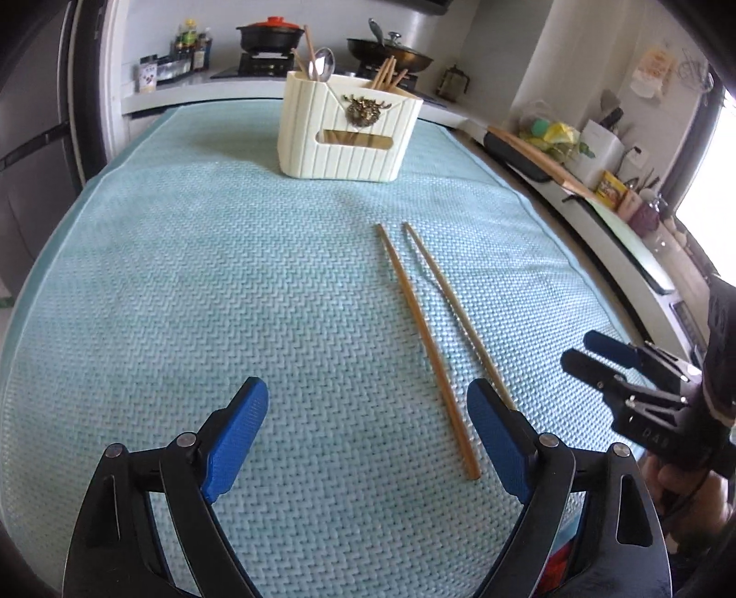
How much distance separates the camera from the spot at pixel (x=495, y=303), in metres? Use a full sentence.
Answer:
Looking through the camera, the spot at pixel (x=495, y=303) is about 0.258 m away.
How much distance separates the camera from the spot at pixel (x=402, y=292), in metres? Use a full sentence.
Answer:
Looking through the camera, the spot at pixel (x=402, y=292) is about 0.232 m away.
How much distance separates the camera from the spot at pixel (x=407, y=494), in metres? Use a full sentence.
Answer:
Looking through the camera, the spot at pixel (x=407, y=494) is about 0.134 m away.
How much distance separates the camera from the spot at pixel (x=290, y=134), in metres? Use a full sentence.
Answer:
Looking through the camera, the spot at pixel (x=290, y=134) is about 0.278 m away.
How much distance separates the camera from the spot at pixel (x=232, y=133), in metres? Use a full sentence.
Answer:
Looking through the camera, the spot at pixel (x=232, y=133) is about 0.386 m away.
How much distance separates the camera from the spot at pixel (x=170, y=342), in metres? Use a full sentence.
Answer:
Looking through the camera, the spot at pixel (x=170, y=342) is about 0.157 m away.
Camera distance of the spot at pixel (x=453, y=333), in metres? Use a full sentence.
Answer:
Relative to the camera, the spot at pixel (x=453, y=333) sits at a depth of 0.218 m.
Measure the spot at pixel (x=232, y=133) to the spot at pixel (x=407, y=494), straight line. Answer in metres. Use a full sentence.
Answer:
The spot at pixel (x=232, y=133) and the spot at pixel (x=407, y=494) sit about 0.537 m from each other.
